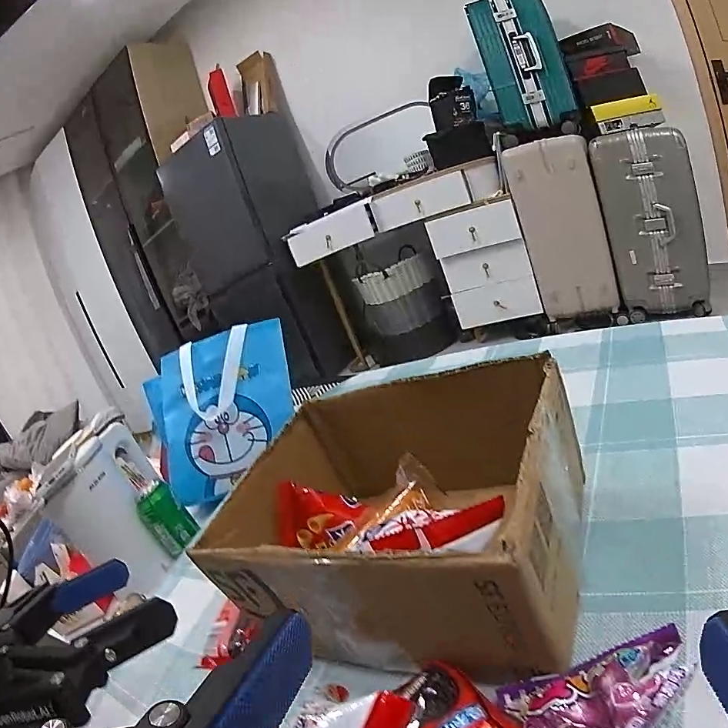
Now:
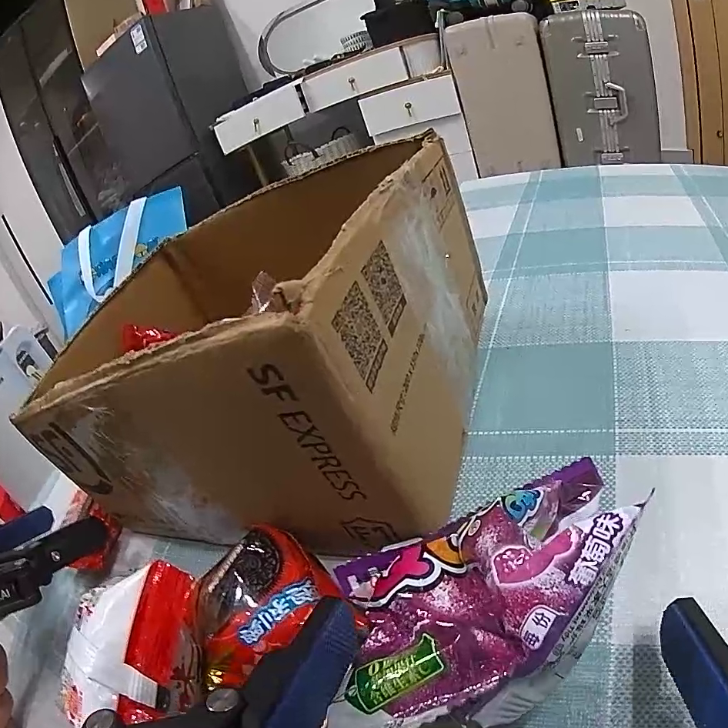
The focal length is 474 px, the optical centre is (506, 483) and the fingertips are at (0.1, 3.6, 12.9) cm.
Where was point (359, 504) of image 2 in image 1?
[521, 654]
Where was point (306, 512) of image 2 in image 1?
[472, 655]
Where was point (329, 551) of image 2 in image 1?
[483, 681]
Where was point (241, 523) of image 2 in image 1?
[412, 658]
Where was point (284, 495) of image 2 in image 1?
[458, 645]
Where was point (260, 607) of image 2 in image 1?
[445, 720]
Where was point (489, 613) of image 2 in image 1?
[606, 720]
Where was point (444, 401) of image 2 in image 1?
[570, 577]
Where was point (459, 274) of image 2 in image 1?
[573, 477]
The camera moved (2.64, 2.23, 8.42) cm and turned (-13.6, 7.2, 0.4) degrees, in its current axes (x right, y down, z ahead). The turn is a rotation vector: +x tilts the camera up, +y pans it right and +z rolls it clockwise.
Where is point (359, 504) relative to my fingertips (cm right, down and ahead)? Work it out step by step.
Same point in image 1: (521, 654)
Lens distortion: small
With the camera's turn undone = (521, 654) rotated by (13.6, -7.2, -0.4) degrees = (463, 535)
Shift in x = 463 − 359 = 104 px
Pixels from centre = 463 − 506 = -43 px
Depth = (focal length × move right − pixels from centre × move ahead) / shift = (474 × 2.64 − (-43) × 8.42) / 104 = (1251.36 − (-362.06)) / 104 = 1613.42 / 104 = 15.5 cm
Right of the camera ≈ -5.0 cm
Down from the camera ≈ 0.7 cm
Offset = (right, down, depth) − fingertips = (-5.0, 0.7, 15.5) − (0.1, 3.6, 12.9) = (-5.1, -2.9, 2.6) cm
Between the fingers? no
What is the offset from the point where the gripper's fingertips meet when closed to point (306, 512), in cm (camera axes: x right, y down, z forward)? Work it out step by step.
Same point in image 1: (472, 655)
Lens distortion: too large to triangulate
Depth ≈ 15.5 cm
Right of the camera ≈ -7.0 cm
Down from the camera ≈ 1.0 cm
Offset = (right, down, depth) − fingertips = (-7.0, 1.0, 15.5) − (0.1, 3.6, 12.9) = (-7.1, -2.6, 2.6) cm
Between the fingers? no
